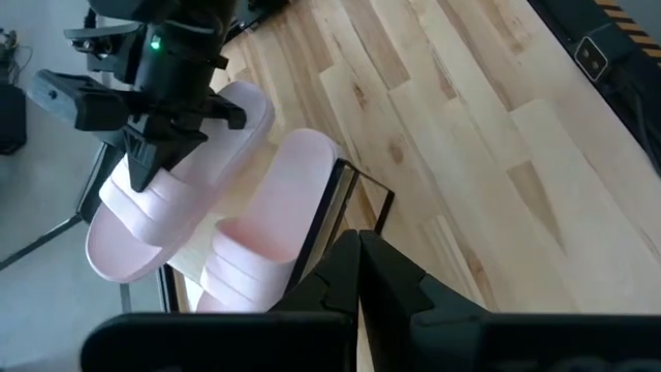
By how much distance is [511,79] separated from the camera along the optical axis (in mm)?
447

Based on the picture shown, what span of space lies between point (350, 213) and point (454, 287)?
0.580 ft

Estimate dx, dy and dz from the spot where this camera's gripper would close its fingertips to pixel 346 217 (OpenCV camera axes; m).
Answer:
(0.010, 0.024, 0.398)

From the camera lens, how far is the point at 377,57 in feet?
1.79

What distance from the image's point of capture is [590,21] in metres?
0.41

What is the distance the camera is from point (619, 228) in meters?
0.36

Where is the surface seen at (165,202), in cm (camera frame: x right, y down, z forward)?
(-14.1, 1.1, 28.1)

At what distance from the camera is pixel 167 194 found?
281mm

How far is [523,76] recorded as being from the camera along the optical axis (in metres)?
0.44

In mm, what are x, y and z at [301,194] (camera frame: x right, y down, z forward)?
(-32, 6, 341)

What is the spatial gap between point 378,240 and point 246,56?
2.220ft

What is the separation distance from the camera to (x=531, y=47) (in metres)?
0.45

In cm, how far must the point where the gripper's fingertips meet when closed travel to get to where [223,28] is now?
21.4

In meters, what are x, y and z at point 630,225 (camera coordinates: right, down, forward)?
(0.325, 0.040, 0.361)

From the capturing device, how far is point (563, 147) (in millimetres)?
404

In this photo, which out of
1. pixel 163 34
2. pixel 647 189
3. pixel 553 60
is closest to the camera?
pixel 163 34

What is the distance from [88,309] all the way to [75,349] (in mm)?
245

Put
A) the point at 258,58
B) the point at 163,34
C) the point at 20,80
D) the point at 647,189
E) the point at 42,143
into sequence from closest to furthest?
the point at 163,34
the point at 647,189
the point at 258,58
the point at 42,143
the point at 20,80

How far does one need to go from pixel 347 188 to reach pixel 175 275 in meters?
0.47

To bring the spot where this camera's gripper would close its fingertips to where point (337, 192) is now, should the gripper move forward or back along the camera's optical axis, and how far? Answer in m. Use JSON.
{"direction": "forward", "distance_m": 0.218}

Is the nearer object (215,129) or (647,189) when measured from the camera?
(215,129)

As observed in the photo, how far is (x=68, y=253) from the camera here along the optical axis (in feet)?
7.55

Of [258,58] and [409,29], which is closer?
[409,29]

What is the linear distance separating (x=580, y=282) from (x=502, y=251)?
0.08m

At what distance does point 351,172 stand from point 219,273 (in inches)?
6.50

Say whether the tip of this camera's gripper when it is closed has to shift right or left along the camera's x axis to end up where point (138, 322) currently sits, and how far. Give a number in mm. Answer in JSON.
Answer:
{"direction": "left", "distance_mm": 30}
